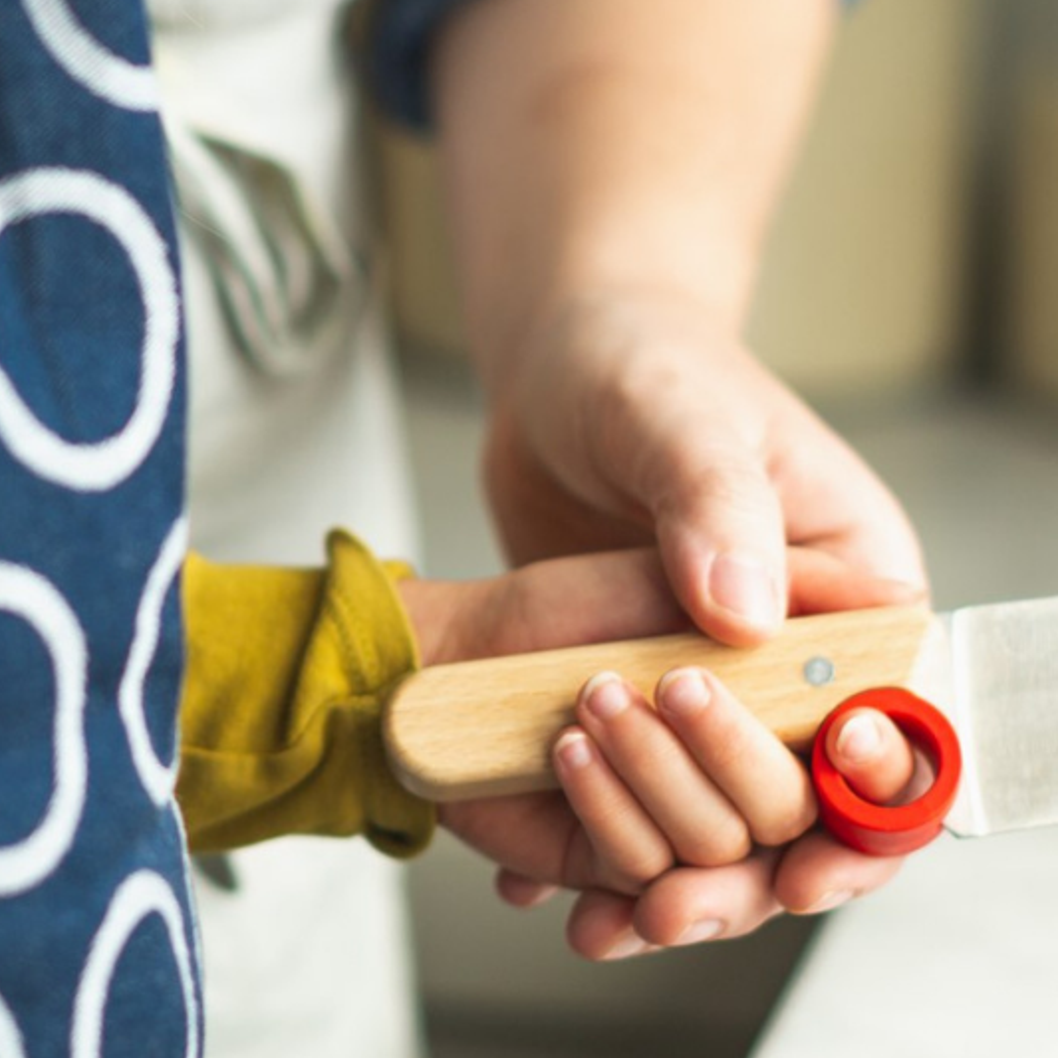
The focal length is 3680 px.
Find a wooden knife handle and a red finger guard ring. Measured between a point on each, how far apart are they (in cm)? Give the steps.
Wooden knife handle: pixel (544, 691), depth ≈ 69.2 cm
Red finger guard ring: pixel (908, 812), depth ≈ 69.1 cm
Offset in the image plane ≈ 7.2 cm
Depth offset = 69.2 − 69.1 = 0.1 cm
Total distance = √(offset in the image plane² + depth offset²) = √(7.2² + 0.1²) = 7.2 cm
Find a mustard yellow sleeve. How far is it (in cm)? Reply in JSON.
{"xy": [296, 703], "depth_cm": 71.0}
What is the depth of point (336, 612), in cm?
71.3
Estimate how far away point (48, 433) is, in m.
0.615
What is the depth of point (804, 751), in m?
0.697
